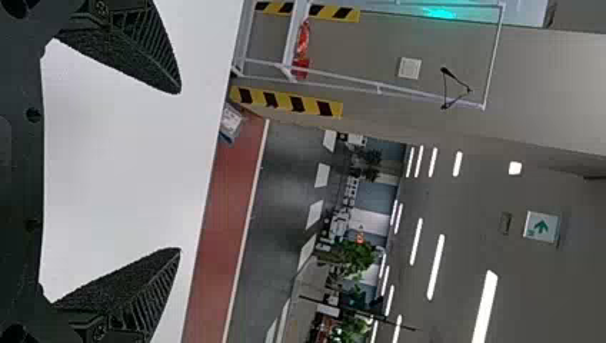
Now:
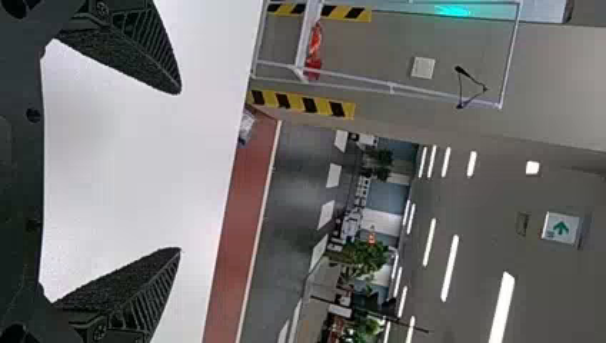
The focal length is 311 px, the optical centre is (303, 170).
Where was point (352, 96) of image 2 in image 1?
[340, 96]
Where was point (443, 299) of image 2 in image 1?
[429, 297]
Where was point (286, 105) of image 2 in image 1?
[274, 103]
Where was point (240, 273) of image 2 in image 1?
[227, 273]
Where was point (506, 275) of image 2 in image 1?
[490, 273]
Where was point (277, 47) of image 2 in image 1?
[265, 46]
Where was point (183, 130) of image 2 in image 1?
[160, 125]
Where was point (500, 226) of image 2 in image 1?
[485, 225]
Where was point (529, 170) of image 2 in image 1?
[512, 171]
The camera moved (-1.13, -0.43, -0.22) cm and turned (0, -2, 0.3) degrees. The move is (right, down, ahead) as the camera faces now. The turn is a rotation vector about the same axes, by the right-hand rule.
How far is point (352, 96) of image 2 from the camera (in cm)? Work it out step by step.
Match in image 1: (340, 96)
Lens distortion: small
With the camera's turn undone = (340, 96) rotated by (0, 2, -0.3) degrees = (351, 95)
Shift in x = 351 - 352 = -1 px, too small to triangulate
Depth ≈ 197.7 cm
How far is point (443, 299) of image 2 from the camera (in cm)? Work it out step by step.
Match in image 1: (429, 297)
Lens distortion: small
With the camera's turn undone = (429, 297) rotated by (0, 2, -0.3) degrees = (443, 298)
Shift in y = 298 - 299 = -1 px, too small to triangulate
Depth ≈ 563.3 cm
